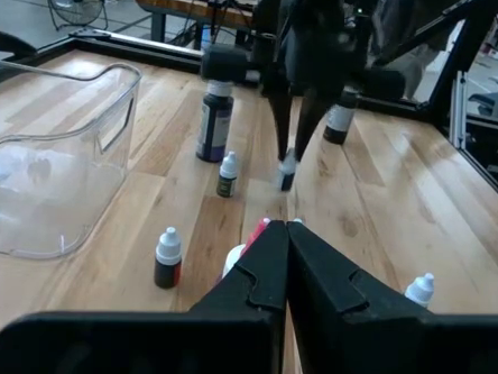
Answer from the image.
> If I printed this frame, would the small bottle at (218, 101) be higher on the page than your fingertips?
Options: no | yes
yes
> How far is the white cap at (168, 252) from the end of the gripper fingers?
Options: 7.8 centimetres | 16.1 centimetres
16.1 centimetres
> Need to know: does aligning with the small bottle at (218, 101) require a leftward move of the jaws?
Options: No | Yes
Yes
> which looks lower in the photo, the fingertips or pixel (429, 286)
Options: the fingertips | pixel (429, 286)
pixel (429, 286)
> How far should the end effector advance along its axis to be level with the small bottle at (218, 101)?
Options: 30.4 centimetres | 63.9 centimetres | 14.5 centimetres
30.4 centimetres
